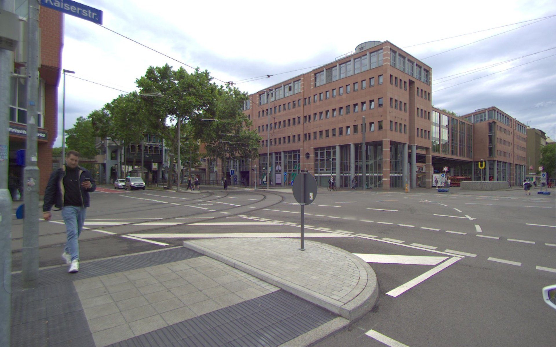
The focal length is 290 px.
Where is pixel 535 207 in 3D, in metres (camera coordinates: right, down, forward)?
(13.59, 1.61, 15.18)

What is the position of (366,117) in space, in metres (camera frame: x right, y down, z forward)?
(12.74, -8.28, 41.95)

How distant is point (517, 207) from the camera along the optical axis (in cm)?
1477

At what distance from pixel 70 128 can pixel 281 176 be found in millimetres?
62122

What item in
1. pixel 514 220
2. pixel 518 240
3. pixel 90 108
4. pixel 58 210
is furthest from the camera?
pixel 90 108

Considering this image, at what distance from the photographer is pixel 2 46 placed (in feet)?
6.31

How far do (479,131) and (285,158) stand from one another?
5815 cm

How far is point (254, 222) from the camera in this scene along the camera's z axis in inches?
341

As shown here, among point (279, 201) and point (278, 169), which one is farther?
point (278, 169)

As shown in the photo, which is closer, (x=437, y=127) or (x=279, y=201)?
(x=279, y=201)

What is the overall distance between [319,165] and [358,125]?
1000 cm

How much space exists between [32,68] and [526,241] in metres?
9.93

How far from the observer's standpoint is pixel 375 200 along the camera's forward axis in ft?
55.7

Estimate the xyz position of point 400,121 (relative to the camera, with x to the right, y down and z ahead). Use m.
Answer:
(17.96, -7.87, 42.61)

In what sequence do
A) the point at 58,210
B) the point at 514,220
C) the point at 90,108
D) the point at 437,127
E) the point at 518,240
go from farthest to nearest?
the point at 437,127 → the point at 90,108 → the point at 514,220 → the point at 518,240 → the point at 58,210

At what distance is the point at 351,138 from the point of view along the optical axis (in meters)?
44.0

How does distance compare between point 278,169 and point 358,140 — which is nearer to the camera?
point 358,140

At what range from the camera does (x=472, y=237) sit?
693 cm

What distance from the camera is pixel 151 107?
36079 millimetres

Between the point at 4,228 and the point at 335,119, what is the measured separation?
43335mm

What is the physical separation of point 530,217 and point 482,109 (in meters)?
82.1

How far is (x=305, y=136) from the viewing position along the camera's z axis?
51835 millimetres

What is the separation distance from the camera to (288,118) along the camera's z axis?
54989mm
